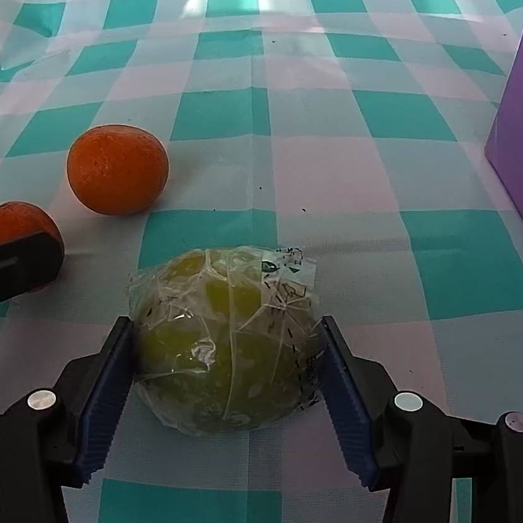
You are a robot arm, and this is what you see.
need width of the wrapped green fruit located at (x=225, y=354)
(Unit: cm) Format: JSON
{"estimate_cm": 5.0}
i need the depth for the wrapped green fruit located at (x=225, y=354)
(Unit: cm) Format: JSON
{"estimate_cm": 9.2}
